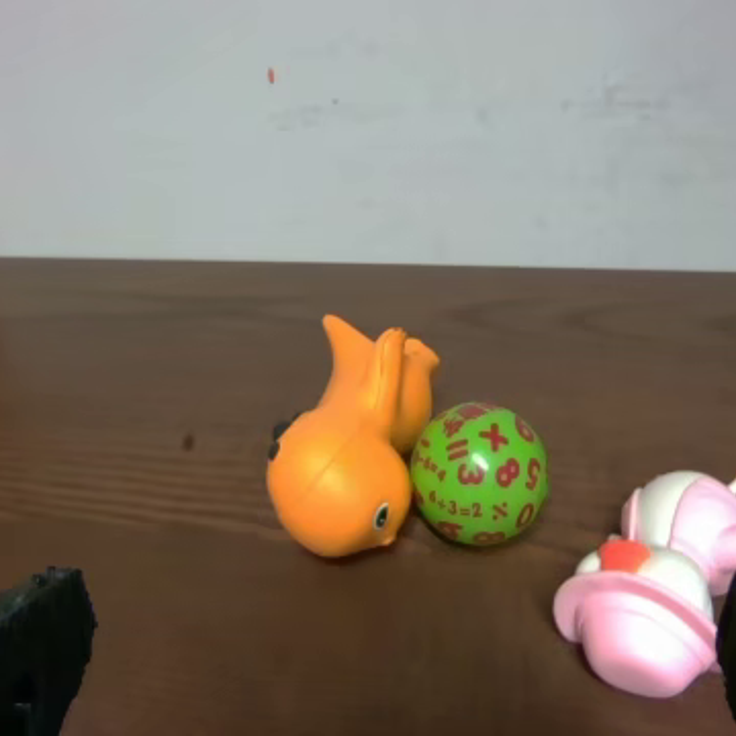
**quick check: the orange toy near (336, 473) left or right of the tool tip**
left

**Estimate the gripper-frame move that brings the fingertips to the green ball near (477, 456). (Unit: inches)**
1.5 inches right; 3.7 inches down; 7.0 inches forward

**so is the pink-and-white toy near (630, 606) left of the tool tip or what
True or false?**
false

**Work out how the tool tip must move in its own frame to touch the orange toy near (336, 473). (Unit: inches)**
1.0 inches left; 3.9 inches down; 6.8 inches forward

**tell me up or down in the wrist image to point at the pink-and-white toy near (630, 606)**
down

